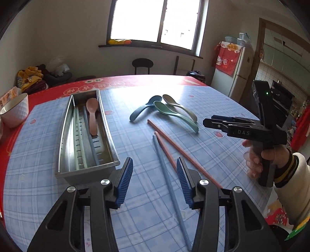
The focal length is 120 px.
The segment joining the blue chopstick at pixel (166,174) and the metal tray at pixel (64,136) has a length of 0.196 metres.
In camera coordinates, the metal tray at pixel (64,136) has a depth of 0.174 metres.
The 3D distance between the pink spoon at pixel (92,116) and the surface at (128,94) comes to 0.192 metres.
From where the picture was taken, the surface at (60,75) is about 0.728 metres away.
